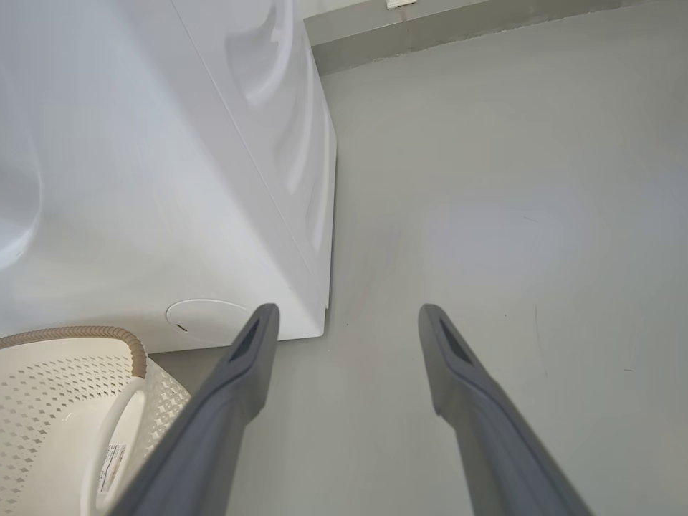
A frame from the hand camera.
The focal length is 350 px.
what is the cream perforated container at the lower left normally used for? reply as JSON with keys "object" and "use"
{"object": "plastic basket", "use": "holding and carrying laundry or other household items"}
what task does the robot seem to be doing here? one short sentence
It's probably a laundry task, though nothing is being handled yet.
Can you estimate how far the washing machine at (x=130, y=179) is from the round hatch at (x=206, y=319)? Round it.
Approximately 19 centimeters.
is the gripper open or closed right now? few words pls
Open, with nothing between the fingers.
How far back from the lens is the basket at (x=50, y=416)? Round it.
Approximately 46 centimeters.
Give me the depth of the spot at pixel (x=34, y=294). Round it.
Approximately 35 centimeters.
